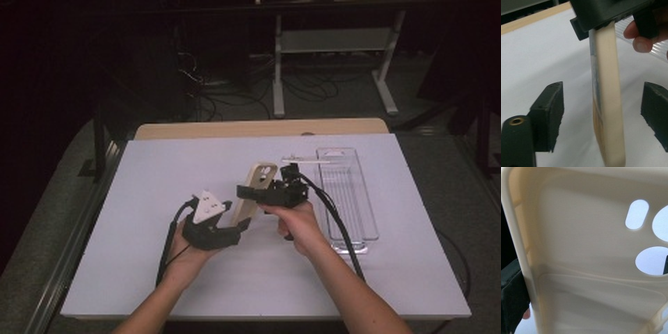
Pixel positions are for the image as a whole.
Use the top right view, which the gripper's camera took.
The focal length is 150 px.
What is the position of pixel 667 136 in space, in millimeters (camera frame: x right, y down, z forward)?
(42, 27, 74)

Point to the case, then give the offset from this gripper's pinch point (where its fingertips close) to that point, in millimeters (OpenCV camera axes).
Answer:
(607, 104), offset (1, 6, -19)

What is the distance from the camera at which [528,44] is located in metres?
0.320

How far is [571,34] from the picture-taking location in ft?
1.110

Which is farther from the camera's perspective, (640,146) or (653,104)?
(640,146)

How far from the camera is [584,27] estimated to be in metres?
0.082

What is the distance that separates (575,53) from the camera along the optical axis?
0.955 feet

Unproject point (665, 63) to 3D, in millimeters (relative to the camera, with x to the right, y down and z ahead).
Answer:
(142, -35, 258)

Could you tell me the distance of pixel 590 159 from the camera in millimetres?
166

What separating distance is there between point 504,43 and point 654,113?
1.111 ft

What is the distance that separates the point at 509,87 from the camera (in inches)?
9.61

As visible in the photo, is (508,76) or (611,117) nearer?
(611,117)

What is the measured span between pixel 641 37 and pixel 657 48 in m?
0.153

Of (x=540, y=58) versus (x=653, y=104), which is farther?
(x=540, y=58)

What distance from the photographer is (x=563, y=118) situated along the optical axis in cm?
20.1

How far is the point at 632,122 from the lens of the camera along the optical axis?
0.192 metres

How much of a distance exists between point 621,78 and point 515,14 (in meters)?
1.768

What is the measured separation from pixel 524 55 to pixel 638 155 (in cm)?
25.9
